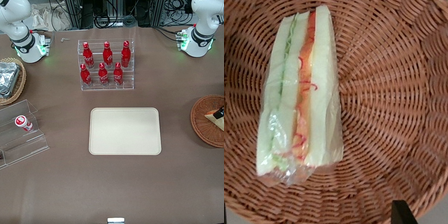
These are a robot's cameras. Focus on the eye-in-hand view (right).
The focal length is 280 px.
The basket at (431, 83) lies at a distance from the point at (410, 161) of about 8.3 cm.
As for the sandwich at (300, 105) and the basket at (431, 83), the farther away is the basket.
The camera sees the point at (386, 69) at a depth of 27.3 cm.
The segment joining the point at (231, 163) and the sandwich at (300, 105) has a length of 15.3 cm.
The point at (231, 163) has a depth from the camera of 31.2 cm.
The distance between the lens and the point at (418, 115) is 28.4 cm.
The point at (410, 161) sits 29.3 cm from the camera.
The distance of the point at (291, 188) from the point at (341, 50) is about 16.4 cm.
